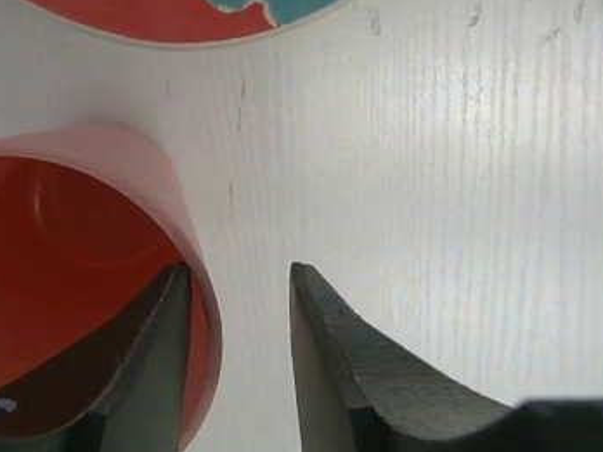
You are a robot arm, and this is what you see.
- the point at (482, 269) to the point at (454, 129) straight line (m): 0.06
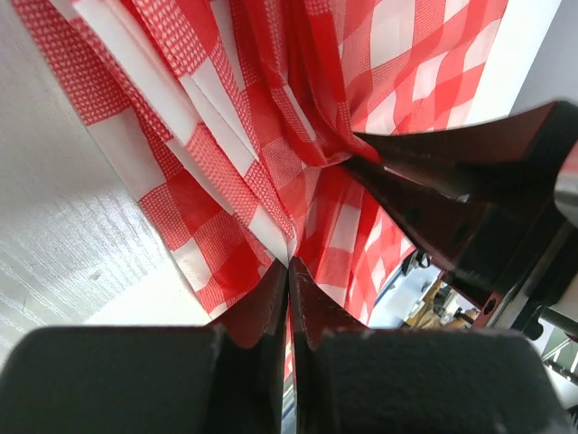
- the point at (263, 324) to the point at (445, 240) straight line (m): 0.09
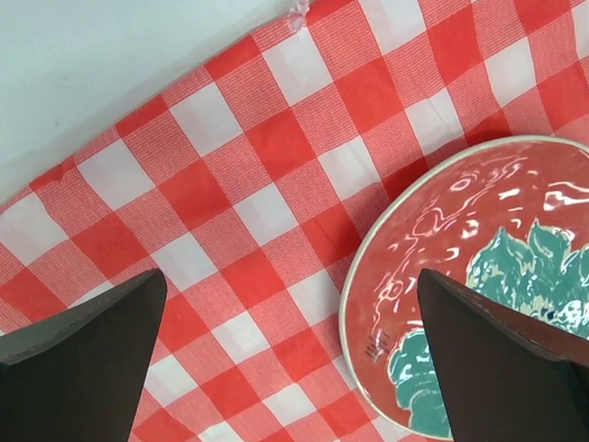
- the point at (365, 96) to the point at (348, 192) straight line (m): 0.06
